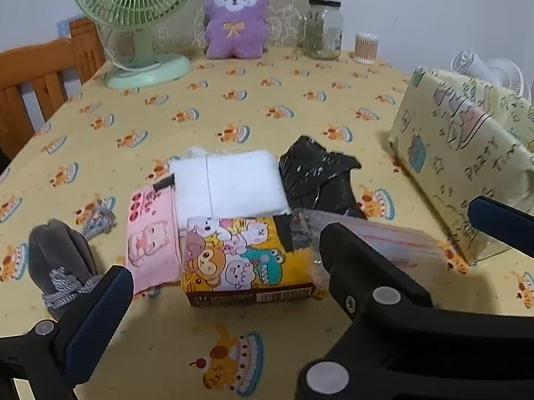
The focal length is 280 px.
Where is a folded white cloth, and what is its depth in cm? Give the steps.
Position in the image: (229, 184)
Edges: (175, 190), (280, 177)
Size in the image = sqrt((280 - 175)^2 + (190 - 177)^2) = 106 px
Real size ≈ 7.9 cm
Distance from the camera = focal length * real size / size in the image = 280 * 7.9 / 106 = 20.9 cm
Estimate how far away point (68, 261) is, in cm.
12.6
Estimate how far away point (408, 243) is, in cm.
14.7
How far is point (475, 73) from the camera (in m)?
0.538
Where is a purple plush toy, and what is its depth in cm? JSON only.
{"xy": [236, 14], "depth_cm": 50.7}
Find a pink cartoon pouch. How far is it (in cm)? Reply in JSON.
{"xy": [151, 239], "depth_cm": 17.4}
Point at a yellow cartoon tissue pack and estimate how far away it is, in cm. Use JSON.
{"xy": [241, 257], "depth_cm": 15.2}
